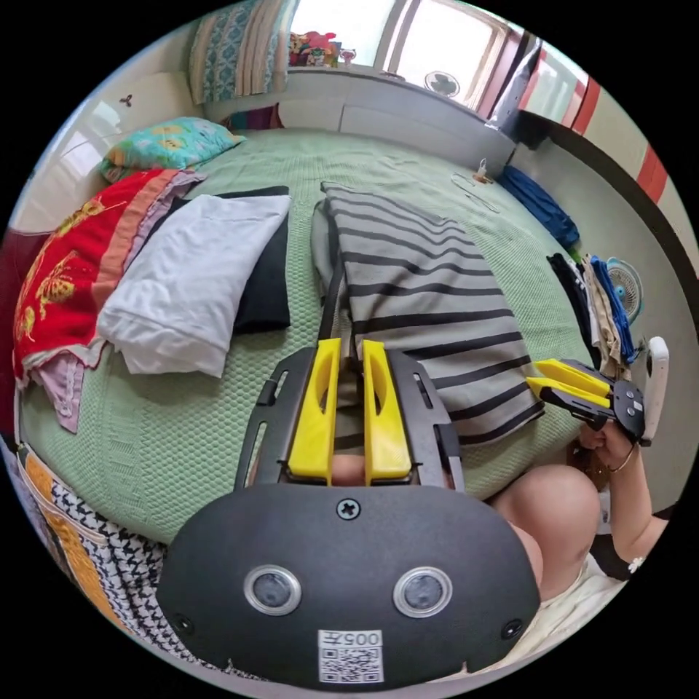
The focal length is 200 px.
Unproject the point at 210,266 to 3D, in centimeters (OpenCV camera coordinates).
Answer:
(-18.1, -11.4, 21.1)

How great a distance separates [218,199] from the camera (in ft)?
1.008

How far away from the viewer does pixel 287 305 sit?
253 millimetres

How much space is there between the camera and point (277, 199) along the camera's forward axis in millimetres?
324

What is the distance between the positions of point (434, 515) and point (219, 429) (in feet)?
0.785

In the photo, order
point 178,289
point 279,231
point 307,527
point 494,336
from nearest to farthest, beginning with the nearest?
1. point 307,527
2. point 178,289
3. point 494,336
4. point 279,231

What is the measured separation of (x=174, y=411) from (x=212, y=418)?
57 millimetres

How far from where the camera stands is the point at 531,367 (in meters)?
0.267

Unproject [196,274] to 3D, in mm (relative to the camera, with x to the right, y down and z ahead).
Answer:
(-193, -101, 201)

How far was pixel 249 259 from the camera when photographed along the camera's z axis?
238 millimetres

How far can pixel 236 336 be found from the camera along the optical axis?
0.778 ft

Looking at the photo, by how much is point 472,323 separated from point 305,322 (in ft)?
0.774

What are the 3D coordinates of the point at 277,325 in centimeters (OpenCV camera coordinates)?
(-9.1, -3.6, 24.0)

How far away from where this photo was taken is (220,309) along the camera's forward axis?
20.3 cm

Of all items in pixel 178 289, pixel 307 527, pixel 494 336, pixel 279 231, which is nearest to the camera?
pixel 307 527

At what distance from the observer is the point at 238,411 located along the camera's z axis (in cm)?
21.3

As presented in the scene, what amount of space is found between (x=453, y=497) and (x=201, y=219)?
1.595 feet

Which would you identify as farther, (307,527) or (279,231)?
(279,231)

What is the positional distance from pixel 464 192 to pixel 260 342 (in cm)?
109.4

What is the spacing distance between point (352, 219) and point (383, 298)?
151mm

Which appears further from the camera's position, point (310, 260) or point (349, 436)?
point (310, 260)

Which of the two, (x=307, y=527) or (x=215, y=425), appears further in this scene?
(x=215, y=425)

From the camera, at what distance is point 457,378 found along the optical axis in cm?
23.0
